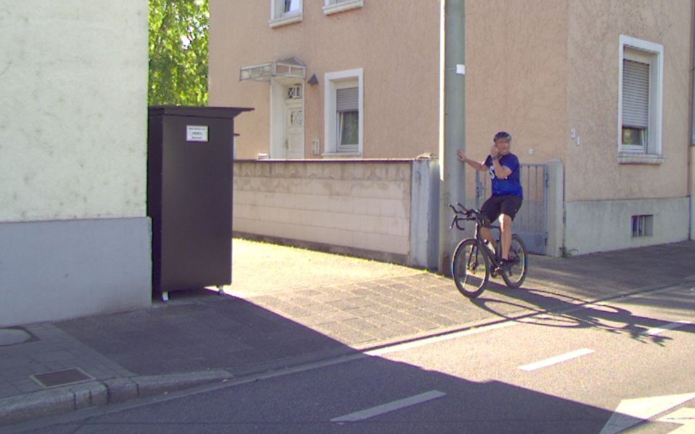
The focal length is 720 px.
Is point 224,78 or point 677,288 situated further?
point 224,78

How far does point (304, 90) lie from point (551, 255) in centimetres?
790

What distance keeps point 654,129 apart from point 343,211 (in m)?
7.10

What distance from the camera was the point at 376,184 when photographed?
10725mm

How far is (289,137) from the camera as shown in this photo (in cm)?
1847

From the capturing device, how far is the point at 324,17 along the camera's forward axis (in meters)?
16.8

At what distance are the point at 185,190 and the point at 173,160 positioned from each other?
34 cm

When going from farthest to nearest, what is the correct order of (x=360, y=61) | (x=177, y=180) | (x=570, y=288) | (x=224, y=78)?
(x=224, y=78) > (x=360, y=61) > (x=570, y=288) > (x=177, y=180)

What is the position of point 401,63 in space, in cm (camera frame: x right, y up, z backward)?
(111, 308, -1494)

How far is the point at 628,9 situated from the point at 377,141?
5505 millimetres

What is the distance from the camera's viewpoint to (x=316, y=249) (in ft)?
37.8

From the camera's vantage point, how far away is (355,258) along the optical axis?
1059cm

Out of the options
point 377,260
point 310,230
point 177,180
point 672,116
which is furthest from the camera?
point 672,116

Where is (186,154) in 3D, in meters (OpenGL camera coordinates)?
(-1.69, 0.63, -7.45)

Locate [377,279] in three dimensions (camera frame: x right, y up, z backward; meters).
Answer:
(0.36, -0.73, -8.89)

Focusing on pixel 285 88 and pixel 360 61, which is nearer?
pixel 360 61

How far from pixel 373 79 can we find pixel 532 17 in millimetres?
4048

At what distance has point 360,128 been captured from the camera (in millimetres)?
15890

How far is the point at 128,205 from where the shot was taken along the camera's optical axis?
7.06 meters

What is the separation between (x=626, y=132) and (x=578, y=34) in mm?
2343

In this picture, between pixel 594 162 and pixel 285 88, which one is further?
pixel 285 88

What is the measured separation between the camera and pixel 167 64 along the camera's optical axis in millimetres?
27132

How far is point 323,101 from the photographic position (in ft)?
55.5
